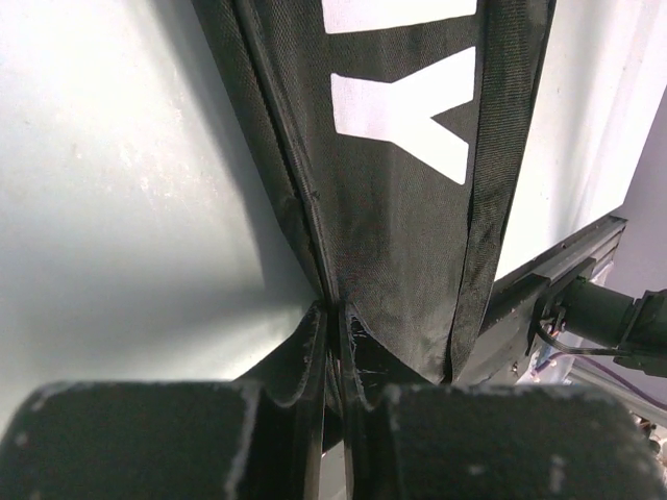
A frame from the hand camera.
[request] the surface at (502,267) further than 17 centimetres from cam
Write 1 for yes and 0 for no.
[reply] 1
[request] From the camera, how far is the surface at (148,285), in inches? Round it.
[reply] 4
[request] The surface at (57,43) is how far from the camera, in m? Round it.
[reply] 0.08
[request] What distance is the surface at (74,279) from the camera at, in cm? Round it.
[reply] 9
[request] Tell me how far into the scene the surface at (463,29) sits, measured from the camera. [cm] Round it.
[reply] 16
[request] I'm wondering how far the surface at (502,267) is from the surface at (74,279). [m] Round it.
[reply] 0.28
